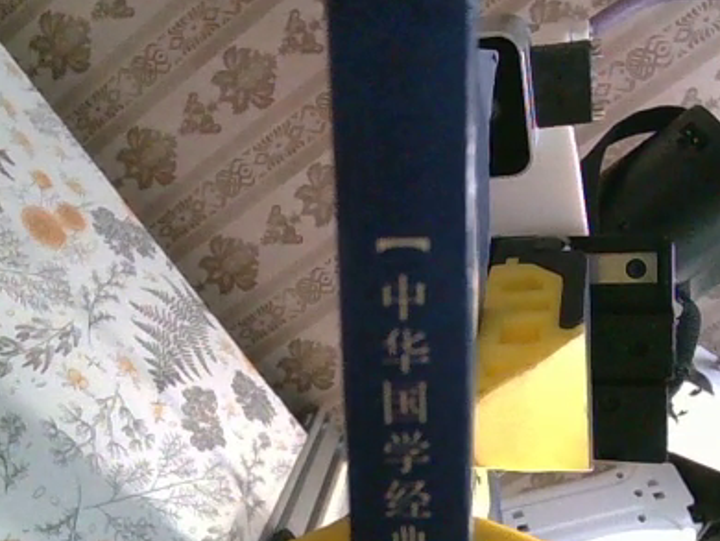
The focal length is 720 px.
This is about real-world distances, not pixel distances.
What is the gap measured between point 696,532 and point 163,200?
59.4cm

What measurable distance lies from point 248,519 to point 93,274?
0.794ft

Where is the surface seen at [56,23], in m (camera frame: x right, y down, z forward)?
(-0.308, -0.251, 0.750)

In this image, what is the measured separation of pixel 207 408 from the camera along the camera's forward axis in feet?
2.09

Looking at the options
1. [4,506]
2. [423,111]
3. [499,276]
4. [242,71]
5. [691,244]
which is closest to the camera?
[423,111]

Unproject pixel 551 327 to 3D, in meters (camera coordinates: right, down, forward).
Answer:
(0.043, 0.013, 0.159)

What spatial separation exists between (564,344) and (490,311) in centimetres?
2.4

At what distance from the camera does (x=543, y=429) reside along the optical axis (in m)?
0.15

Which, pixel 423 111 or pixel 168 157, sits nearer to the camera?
pixel 423 111

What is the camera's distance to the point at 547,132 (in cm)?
20.2

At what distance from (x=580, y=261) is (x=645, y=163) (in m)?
0.11

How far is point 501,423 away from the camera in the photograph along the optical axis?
14.4 cm

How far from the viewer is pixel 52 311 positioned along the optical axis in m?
0.54

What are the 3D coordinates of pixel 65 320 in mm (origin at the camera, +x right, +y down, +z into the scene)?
(-221, 38, 552)

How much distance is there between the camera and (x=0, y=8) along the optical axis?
756 mm

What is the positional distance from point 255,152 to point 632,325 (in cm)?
59.4

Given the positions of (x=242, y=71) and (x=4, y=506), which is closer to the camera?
(x=4, y=506)

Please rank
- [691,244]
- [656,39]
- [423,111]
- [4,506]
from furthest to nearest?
1. [656,39]
2. [4,506]
3. [691,244]
4. [423,111]

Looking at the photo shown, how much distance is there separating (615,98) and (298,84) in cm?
31.1

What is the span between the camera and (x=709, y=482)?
0.49 meters

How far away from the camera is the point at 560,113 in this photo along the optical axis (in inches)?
7.82

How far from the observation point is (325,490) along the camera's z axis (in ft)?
2.37

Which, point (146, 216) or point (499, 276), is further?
point (146, 216)
